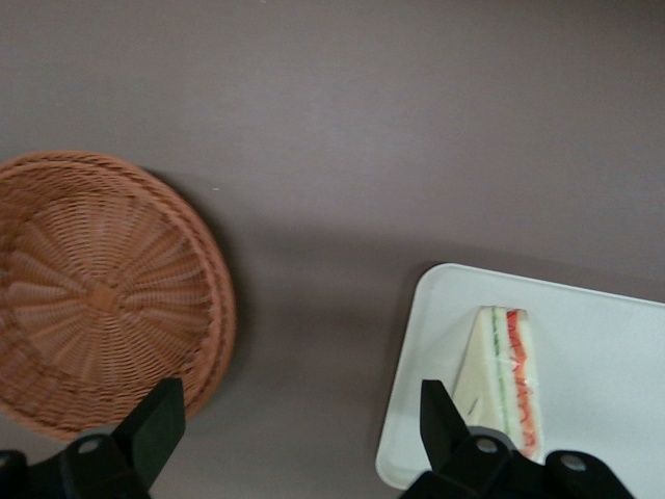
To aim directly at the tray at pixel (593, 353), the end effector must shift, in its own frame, down.
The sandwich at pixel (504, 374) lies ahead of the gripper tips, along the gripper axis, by 0.197 metres.
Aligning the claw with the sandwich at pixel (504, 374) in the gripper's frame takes 0.171 metres right and 0.094 metres down.
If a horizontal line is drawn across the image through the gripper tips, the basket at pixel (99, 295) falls above it.
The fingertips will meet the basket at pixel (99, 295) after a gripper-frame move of 0.233 metres left, 0.032 metres down and 0.254 metres forward.
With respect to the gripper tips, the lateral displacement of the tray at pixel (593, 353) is 0.291 metres right.
